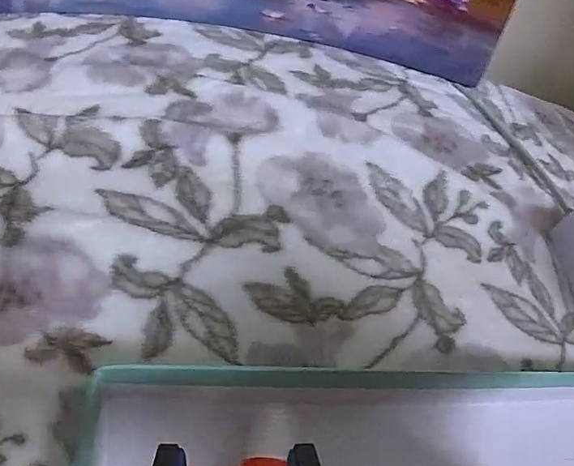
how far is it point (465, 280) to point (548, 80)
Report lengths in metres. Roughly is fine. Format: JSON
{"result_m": 0.32}
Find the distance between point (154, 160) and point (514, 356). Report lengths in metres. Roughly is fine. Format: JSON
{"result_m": 0.22}
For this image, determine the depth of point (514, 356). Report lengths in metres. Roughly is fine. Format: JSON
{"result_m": 0.25}
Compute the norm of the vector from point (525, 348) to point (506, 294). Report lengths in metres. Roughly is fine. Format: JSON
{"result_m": 0.03}
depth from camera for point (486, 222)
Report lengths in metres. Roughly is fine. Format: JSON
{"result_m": 0.30}
